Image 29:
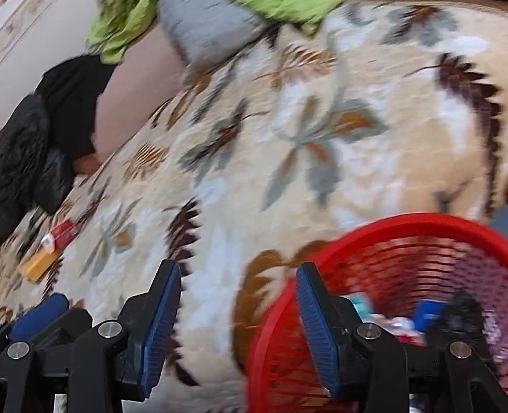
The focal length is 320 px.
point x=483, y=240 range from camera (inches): 6.8
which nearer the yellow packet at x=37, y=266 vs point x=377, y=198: point x=377, y=198
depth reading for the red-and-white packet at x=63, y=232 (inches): 23.1
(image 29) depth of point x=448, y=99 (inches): 10.4
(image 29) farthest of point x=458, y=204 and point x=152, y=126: point x=152, y=126
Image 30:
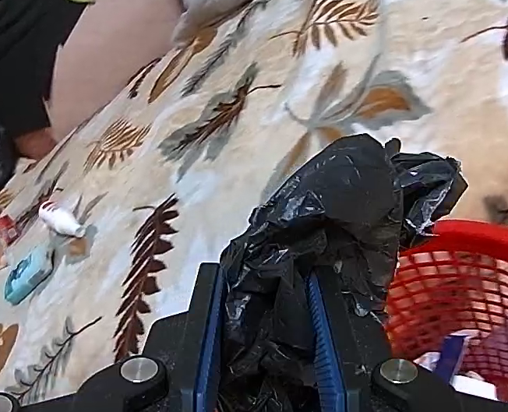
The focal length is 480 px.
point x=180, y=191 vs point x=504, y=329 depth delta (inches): 8.3
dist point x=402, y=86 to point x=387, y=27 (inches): 3.8
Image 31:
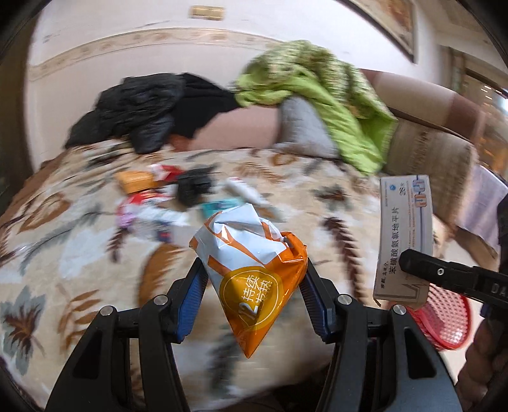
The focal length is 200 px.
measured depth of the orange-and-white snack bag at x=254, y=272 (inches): 3.3
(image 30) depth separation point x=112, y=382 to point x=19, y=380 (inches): 12.9
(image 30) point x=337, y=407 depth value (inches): 2.9
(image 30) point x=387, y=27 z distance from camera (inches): 16.4
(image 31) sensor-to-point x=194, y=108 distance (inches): 26.2
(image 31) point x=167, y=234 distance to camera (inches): 10.6
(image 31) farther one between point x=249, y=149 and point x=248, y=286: point x=249, y=149
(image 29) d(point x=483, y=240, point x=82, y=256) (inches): 23.2
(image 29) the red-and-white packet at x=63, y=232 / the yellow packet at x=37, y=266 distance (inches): 3.8
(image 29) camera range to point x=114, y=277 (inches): 16.2
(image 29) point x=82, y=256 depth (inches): 20.6
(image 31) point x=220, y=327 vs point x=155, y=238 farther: point x=155, y=238
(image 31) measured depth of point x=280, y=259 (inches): 3.4
